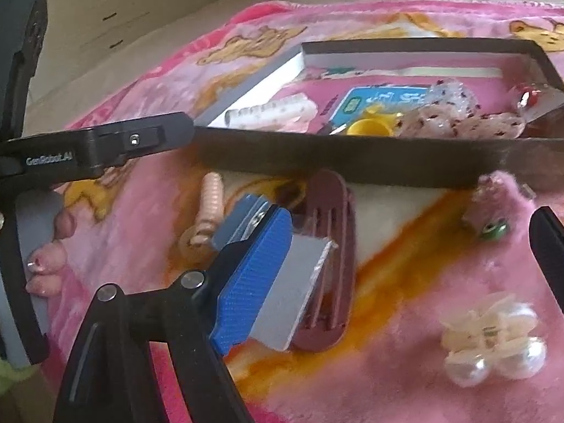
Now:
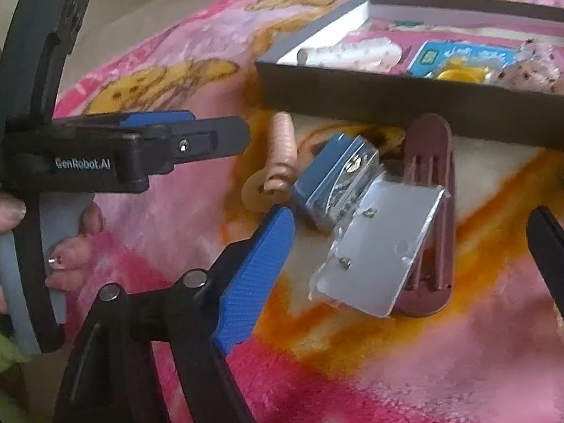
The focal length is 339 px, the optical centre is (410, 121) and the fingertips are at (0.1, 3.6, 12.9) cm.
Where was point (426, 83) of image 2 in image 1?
[330, 139]
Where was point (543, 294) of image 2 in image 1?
[435, 332]
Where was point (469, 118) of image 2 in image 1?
[373, 168]
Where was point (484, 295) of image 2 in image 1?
[378, 333]
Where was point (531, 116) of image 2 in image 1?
[428, 162]
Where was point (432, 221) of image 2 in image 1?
[323, 268]
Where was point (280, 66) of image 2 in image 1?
[210, 128]
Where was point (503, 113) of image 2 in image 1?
[401, 161]
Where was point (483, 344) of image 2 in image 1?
[376, 377]
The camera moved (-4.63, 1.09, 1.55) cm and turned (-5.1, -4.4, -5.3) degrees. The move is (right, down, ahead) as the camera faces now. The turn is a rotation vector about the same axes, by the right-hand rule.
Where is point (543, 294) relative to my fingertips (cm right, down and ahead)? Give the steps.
Same point in image 1: (435, 332)
Lens distortion: too large to triangulate
Estimated depth ≈ 12.9 cm
Right of the camera ≈ 6.0 cm
Down from the camera ≈ 7.8 cm
From the fingertips = (right, down, depth) − fingertips = (6.0, 7.8, 12.9) − (0.1, 3.6, 12.9) = (5.9, 4.2, 0.0) cm
Is that point where the fingertips would close? no
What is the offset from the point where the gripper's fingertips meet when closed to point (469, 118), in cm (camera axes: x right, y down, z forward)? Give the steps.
Same point in image 1: (373, 168)
Lens distortion: small
With the camera's turn undone = (373, 168) rotated by (5.1, 4.4, 5.3) degrees = (397, 135)
Shift in x = 397 − 469 = -72 px
Pixels from centre = 397 − 410 = -13 px
Depth = (focal length × move right − pixels from centre × move ahead) / shift = (339 × (-4.63) − (-13) × 1.55) / (-72) = (-1569.57 − (-20.15)) / (-72) = -1549.42 / (-72) = 21.5 cm
Right of the camera = (x − centre x) × depth / focal length = (469 − 410) × 21.5 / 339 = 3.7 cm
Down from the camera = (y − centre y) × depth / focal length = (118 − 121) × 21.5 / 339 = -0.2 cm
From the fingertips = (right, down, depth) − fingertips = (3.7, -0.2, 21.5) − (0.1, 3.6, 12.9) = (3.6, -3.8, 8.6) cm
Is that point where the fingertips would close? no
